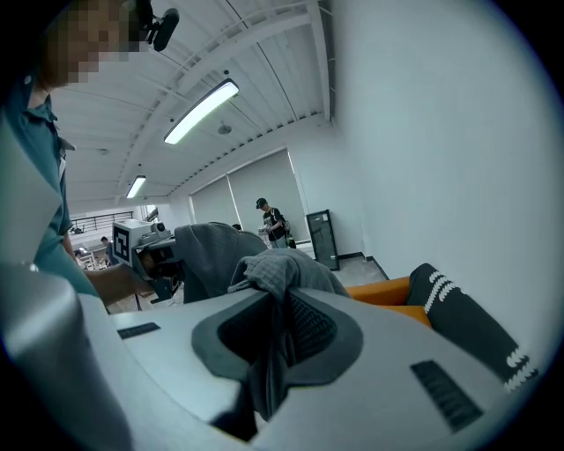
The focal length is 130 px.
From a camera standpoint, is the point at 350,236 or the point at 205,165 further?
the point at 205,165

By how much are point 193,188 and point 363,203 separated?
4219 mm

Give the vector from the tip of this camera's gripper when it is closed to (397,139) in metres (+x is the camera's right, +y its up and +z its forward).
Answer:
(0.818, 0.640, 0.580)

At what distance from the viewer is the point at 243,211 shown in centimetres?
317.8

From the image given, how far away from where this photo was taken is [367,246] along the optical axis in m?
2.03

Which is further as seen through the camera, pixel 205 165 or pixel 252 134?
pixel 205 165

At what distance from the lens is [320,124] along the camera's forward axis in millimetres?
2196

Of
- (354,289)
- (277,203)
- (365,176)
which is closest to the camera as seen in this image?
(354,289)

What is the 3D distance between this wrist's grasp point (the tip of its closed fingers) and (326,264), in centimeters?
223.9

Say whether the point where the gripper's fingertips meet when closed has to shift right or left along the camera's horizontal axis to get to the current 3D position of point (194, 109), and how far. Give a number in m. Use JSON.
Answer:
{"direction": "left", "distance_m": 0.924}

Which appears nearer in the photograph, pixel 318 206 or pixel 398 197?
pixel 398 197

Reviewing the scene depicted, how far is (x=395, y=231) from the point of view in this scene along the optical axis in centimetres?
108.5

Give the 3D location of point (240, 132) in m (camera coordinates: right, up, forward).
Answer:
(-0.817, 1.700, 2.198)

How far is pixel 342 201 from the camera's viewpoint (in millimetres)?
2269

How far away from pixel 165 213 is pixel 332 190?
569.8cm

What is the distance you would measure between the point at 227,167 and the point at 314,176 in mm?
2052

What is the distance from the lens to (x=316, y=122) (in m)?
2.21

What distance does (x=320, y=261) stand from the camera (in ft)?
7.05

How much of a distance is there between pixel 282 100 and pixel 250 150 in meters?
1.30

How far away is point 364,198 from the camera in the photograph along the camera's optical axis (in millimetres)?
1883

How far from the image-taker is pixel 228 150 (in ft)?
8.85

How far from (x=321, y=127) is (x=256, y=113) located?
1230 millimetres

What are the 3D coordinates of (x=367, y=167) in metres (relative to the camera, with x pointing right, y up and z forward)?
(1.044, 0.666, 1.417)

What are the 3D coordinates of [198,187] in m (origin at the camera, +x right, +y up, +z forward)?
(-2.381, 0.978, 3.339)

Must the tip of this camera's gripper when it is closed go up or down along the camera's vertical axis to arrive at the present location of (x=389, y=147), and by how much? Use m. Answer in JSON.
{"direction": "up", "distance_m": 0.647}

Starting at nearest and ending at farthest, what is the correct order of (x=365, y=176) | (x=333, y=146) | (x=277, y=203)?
(x=365, y=176)
(x=333, y=146)
(x=277, y=203)

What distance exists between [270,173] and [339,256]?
2235mm
